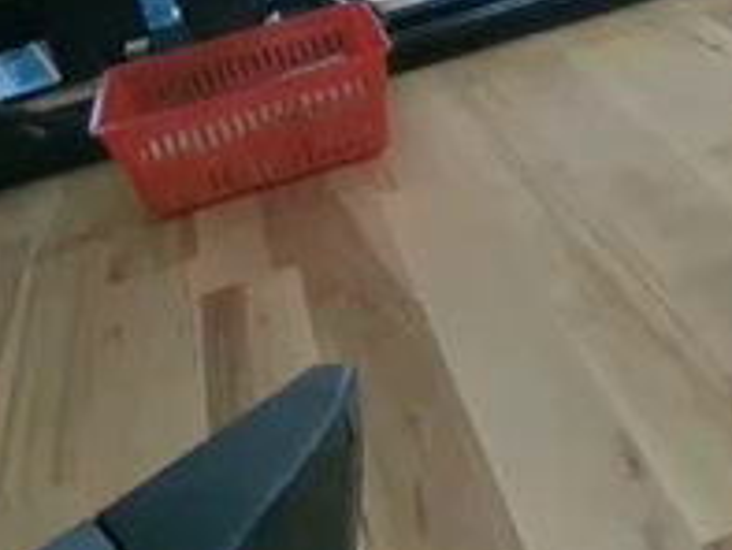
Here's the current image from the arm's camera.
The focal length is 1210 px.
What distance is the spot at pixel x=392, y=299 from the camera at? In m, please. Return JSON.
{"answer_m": 0.50}

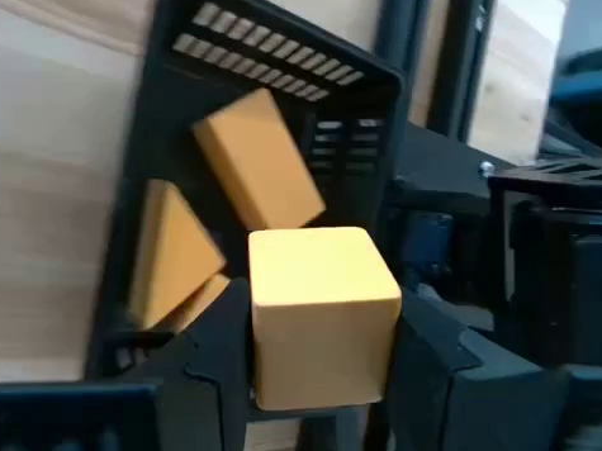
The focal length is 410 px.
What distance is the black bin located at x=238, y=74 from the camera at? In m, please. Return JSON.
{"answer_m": 0.19}

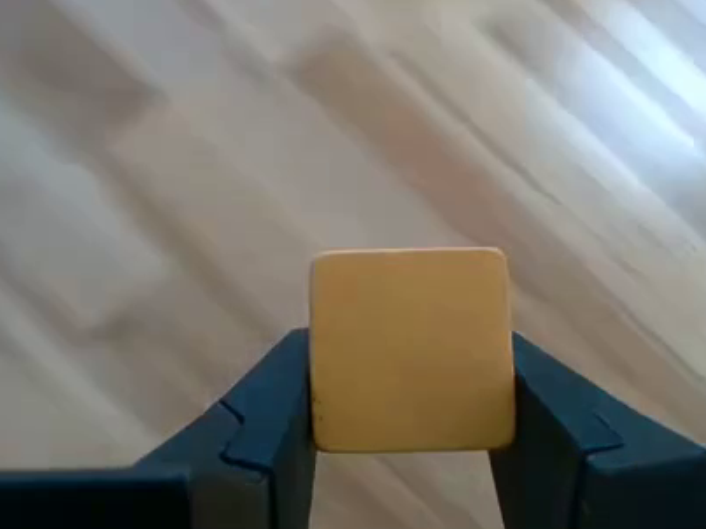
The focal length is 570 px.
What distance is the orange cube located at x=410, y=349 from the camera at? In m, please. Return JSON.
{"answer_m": 0.08}

